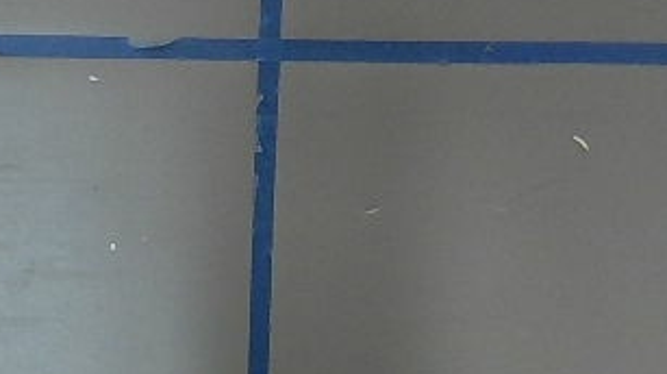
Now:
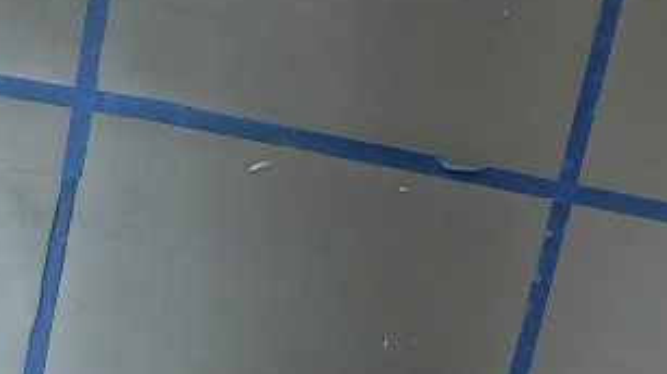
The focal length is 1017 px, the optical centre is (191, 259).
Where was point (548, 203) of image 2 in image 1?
[254, 65]
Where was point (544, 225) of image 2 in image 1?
[254, 89]
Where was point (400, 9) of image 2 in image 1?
out of view
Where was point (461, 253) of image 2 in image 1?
[172, 136]
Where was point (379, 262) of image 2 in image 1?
[86, 161]
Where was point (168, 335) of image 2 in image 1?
out of view
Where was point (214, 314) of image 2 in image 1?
out of view
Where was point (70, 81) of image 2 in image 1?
out of view
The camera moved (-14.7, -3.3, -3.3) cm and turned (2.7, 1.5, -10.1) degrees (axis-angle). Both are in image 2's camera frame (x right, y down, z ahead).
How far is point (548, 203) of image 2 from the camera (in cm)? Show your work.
Same point in image 1: (254, 65)
Lens distortion: small
With the camera's turn undone = (254, 65) rotated by (-2.7, -1.5, 10.1) degrees = (256, 126)
Disparity in x = 256 − 548 = -292 px
Pixels from centre = 256 − 191 = 65 px
Depth = (focal length × move right − pixels from centre × move ahead) / disparity = (1017 × (-14.7) − 65 × (-3.3)) / (-292) = (-14949.9 − (-214.5)) / (-292) = -14735.4 / (-292) = 50.5 cm
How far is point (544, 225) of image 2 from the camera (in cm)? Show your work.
Same point in image 1: (254, 89)
Lens distortion: small
With the camera's turn undone = (254, 89) rotated by (-2.7, -1.5, 10.1) degrees = (252, 149)
Disparity in x = 252 − 544 = -292 px
Pixels from centre = 252 − 191 = 61 px
Depth = (focal length × move right − pixels from centre × move ahead) / disparity = (1017 × (-14.7) − 61 × (-3.3)) / (-292) = (-14949.9 − (-201.3)) / (-292) = -14748.6 / (-292) = 50.5 cm
